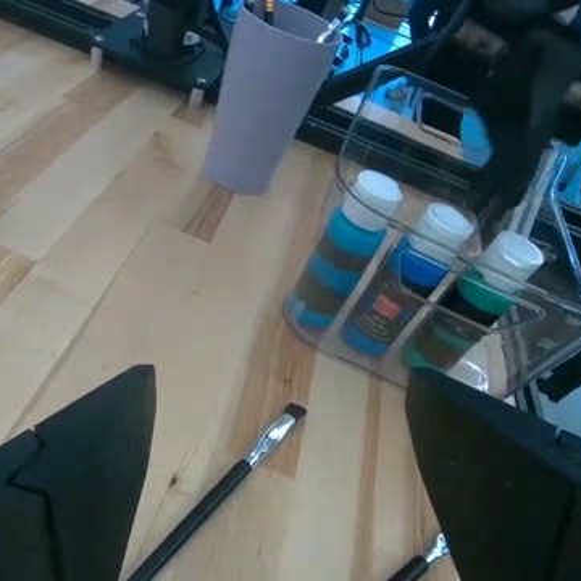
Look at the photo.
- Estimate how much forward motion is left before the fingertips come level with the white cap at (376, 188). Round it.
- 0.19 meters
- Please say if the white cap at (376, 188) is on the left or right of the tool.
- Right
